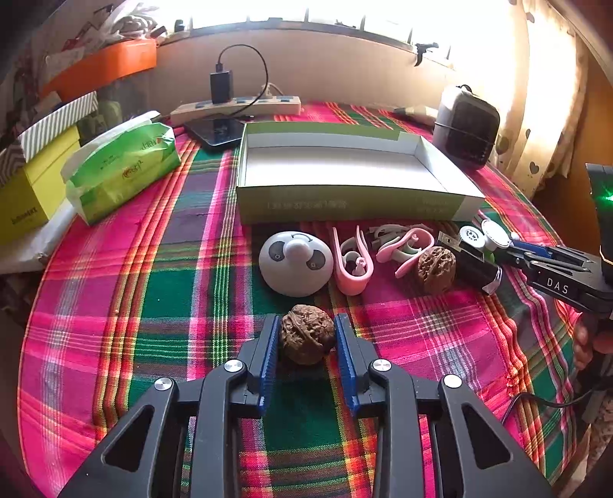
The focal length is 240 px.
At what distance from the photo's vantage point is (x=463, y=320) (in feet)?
0.45

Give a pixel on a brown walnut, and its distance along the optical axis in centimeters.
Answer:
(306, 338), 10.2 centimeters

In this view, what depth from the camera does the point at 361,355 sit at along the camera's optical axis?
0.08 meters

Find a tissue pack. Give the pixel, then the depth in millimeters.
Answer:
(122,164), 174 millimeters

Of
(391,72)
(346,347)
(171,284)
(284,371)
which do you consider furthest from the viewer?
(391,72)

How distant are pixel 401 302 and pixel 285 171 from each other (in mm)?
169

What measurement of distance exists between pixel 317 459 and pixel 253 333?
7.7cm

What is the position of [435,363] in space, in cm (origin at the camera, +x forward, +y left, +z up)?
(11.8, -7.8, -6.2)

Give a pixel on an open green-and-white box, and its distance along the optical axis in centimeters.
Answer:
(345, 207), 17.6 centimeters

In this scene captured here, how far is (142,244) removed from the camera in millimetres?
158

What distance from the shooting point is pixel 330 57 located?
0.41 metres

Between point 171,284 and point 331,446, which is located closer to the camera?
point 331,446

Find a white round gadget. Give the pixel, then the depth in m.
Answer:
(295, 264), 0.136 m

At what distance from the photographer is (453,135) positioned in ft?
0.91

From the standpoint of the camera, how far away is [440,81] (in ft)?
1.49

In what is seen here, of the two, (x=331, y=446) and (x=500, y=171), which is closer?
(x=331, y=446)

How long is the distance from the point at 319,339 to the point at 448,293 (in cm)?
11.1

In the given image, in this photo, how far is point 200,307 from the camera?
0.431ft

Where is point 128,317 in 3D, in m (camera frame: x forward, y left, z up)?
(0.119, 0.116, -0.037)

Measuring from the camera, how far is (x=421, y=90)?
1.592 feet

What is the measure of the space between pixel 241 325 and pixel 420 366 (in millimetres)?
107
